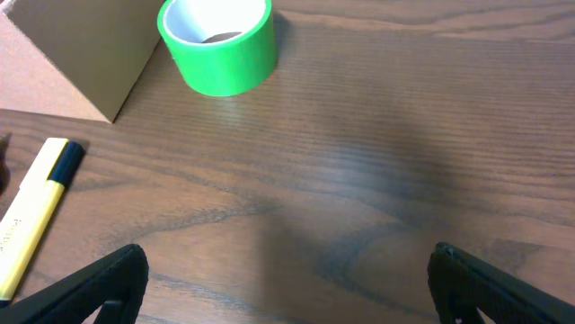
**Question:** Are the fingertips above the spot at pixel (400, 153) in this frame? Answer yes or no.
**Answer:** No.

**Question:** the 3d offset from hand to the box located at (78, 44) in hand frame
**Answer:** Left by 0.139 metres, up by 0.062 metres and forward by 0.135 metres.

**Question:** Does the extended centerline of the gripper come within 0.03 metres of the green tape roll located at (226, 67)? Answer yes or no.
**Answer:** No.

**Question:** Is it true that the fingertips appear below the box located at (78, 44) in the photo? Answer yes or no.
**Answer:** Yes.

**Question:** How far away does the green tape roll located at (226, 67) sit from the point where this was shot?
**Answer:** Approx. 0.216 metres.

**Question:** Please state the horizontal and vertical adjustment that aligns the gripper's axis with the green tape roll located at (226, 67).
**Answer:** Left by 0.044 metres and up by 0.045 metres.

